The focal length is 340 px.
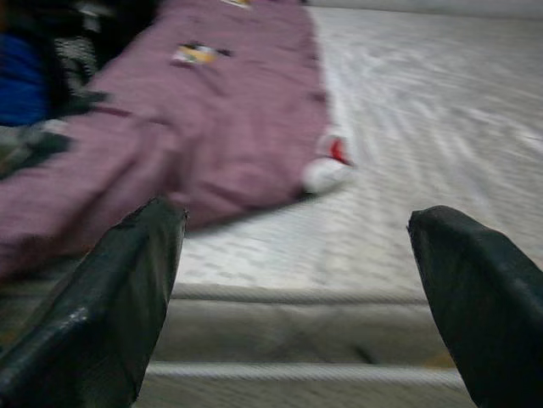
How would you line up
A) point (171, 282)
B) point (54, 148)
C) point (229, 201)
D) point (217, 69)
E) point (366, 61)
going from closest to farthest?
point (171, 282), point (229, 201), point (54, 148), point (217, 69), point (366, 61)

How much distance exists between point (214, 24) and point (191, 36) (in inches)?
4.57

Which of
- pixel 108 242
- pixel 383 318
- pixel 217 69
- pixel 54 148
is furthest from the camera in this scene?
pixel 217 69

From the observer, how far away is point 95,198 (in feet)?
0.874

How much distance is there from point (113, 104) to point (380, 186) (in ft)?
1.255

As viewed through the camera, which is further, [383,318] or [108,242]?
[383,318]

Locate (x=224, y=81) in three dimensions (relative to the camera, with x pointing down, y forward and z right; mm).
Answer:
(-199, 578, -77)

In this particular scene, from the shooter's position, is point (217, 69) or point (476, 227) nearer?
point (476, 227)

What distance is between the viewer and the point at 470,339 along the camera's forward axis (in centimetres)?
7.3

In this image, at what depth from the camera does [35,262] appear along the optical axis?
262mm

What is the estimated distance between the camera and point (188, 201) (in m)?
0.312

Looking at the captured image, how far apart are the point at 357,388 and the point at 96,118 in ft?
1.451

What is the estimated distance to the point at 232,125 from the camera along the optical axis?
363 millimetres

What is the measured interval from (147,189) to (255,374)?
7.17 inches

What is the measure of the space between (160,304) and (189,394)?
11.34 inches

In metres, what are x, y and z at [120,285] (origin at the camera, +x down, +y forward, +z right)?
(0.015, 0.061, -0.027)

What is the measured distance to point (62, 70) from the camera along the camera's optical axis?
1.093m

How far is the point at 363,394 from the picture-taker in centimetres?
31.4

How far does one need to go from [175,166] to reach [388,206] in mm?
230

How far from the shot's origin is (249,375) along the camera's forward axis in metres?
0.296

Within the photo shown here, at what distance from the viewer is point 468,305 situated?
2.86 inches

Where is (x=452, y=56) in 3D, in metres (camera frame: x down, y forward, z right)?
(-0.363, 0.868, 0.460)
